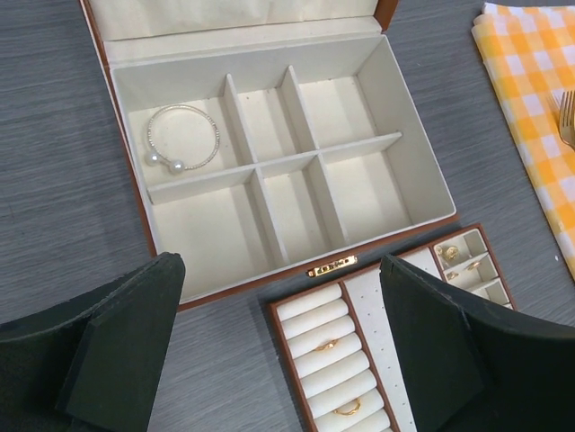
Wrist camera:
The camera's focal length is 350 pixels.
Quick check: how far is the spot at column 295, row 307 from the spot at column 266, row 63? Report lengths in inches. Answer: 7.7in
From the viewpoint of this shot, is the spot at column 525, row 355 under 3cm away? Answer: No
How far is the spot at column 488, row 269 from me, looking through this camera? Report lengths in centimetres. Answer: 32.6cm
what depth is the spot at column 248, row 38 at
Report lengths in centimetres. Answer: 26.6cm
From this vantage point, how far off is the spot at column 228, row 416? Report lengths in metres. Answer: 0.260m
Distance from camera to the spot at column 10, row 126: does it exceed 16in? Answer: No
